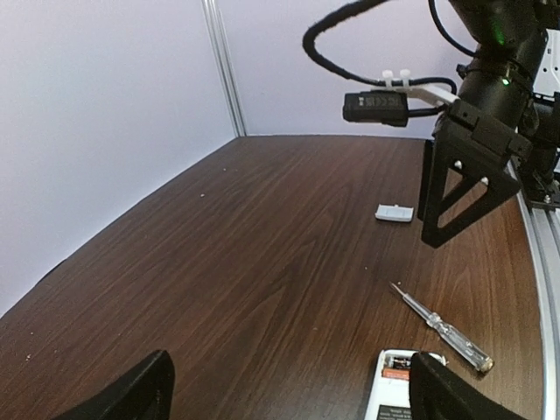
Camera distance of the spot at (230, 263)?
36.3 cm
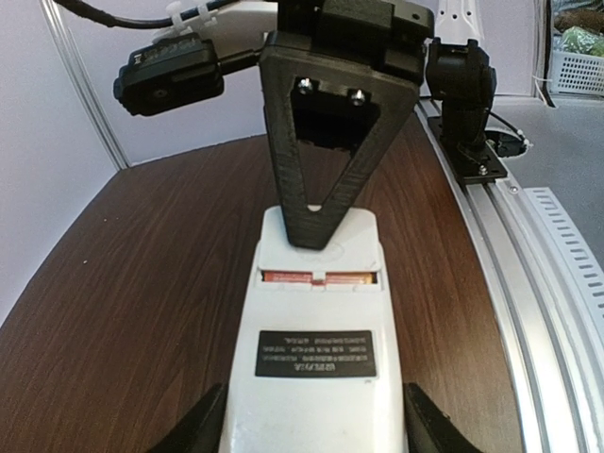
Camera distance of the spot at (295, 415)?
7.9 cm
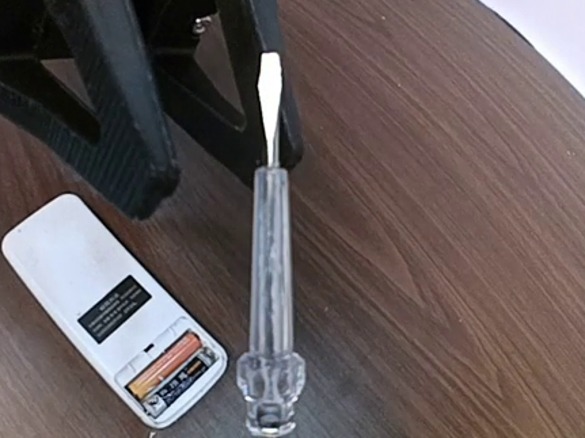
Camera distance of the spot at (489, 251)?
32.3 cm
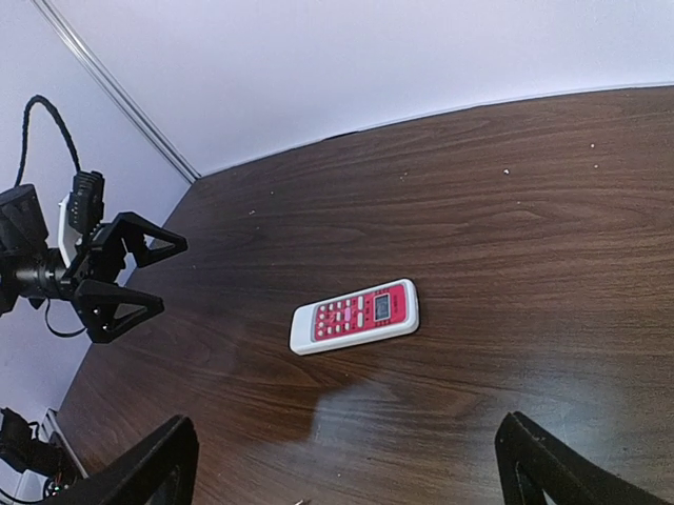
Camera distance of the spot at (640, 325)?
20.4 cm
